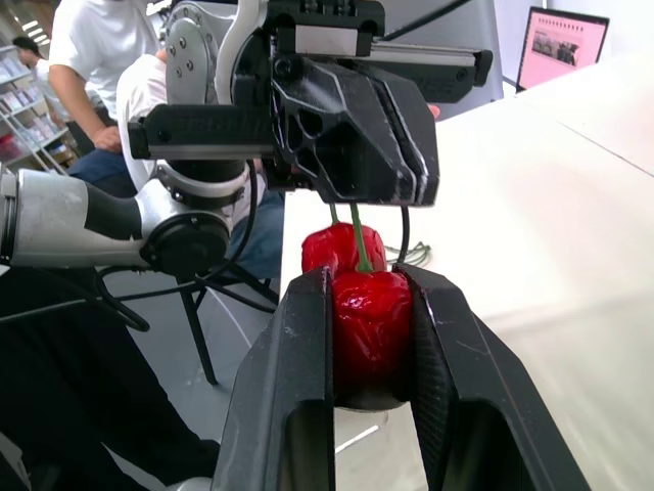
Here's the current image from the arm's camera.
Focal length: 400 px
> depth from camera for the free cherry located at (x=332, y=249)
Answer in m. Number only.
0.098
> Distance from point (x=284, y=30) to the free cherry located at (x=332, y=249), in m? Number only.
0.064
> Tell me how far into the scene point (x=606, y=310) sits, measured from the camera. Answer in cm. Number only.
28.4
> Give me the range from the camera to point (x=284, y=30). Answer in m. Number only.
0.112
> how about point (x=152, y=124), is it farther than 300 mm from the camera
no
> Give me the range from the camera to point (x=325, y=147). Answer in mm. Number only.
88
